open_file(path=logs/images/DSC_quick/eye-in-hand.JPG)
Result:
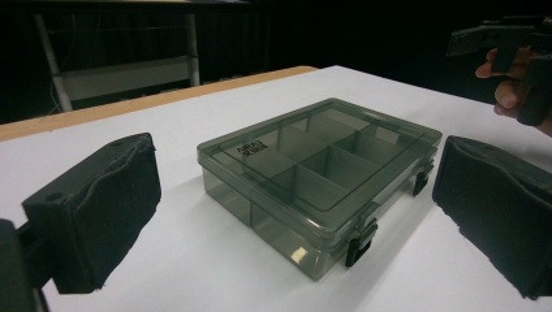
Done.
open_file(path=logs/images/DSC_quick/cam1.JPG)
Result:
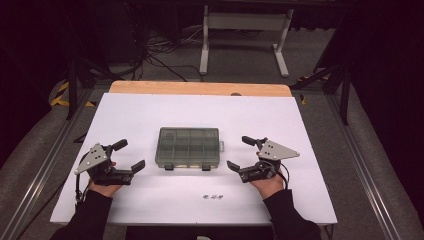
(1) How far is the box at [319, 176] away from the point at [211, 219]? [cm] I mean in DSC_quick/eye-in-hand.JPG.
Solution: 9.2 centimeters or so.
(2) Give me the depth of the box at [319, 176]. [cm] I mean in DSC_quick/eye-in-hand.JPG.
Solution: Depth: 21.0 centimeters.
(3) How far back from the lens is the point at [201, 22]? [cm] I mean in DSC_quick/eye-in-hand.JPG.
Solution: Somewhere near 182.7 centimeters.
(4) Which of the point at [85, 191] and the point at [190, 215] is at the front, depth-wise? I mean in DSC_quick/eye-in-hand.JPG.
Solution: It's the point at [85, 191].
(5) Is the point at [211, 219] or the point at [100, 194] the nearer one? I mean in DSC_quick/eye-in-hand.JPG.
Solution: I'd say the point at [100, 194].
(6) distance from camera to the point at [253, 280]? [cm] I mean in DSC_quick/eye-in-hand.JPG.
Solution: Somewhere near 18.1 centimeters.
